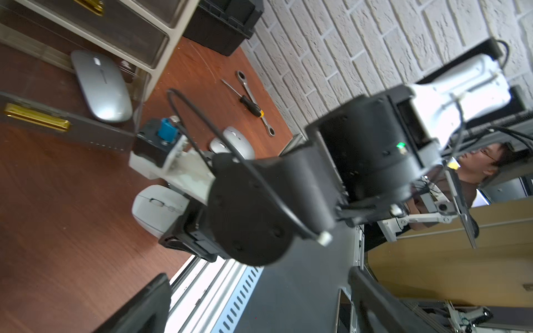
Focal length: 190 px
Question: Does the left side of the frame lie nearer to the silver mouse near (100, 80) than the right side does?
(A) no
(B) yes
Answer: B

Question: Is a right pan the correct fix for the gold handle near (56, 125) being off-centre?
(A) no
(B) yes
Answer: A

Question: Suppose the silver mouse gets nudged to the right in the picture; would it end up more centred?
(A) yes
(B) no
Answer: A

